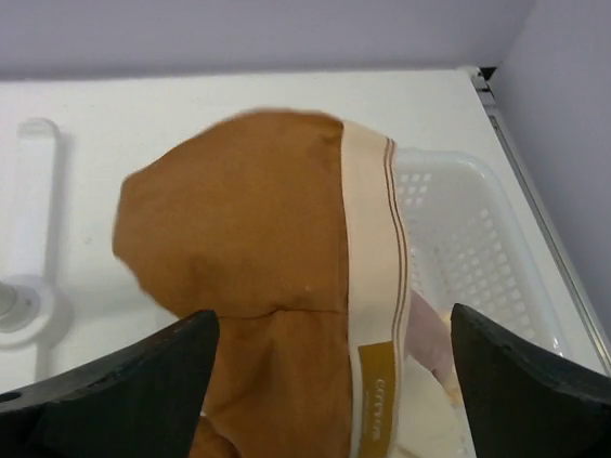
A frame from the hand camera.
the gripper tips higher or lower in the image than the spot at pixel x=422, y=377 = Higher.
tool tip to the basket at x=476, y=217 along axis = 17.8 centimeters.
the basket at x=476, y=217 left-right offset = Right 11.4 centimeters.
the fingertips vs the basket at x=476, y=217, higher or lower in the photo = Lower.
